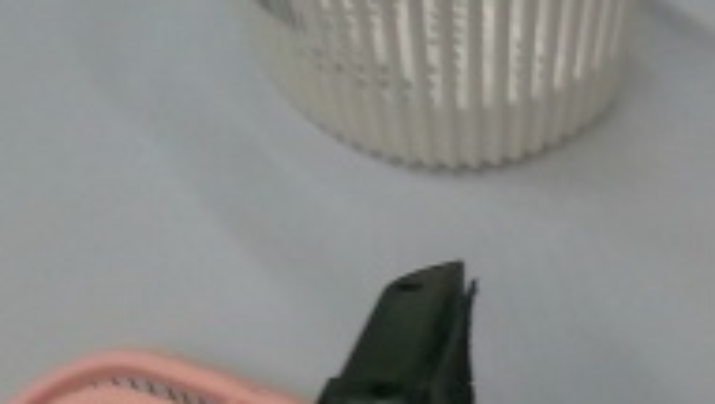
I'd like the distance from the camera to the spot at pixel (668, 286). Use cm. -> 23.7
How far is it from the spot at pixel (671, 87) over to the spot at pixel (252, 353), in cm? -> 18.0
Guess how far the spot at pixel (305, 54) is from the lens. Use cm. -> 26.8
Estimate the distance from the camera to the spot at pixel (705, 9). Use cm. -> 32.4
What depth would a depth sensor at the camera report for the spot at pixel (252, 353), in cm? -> 23.9
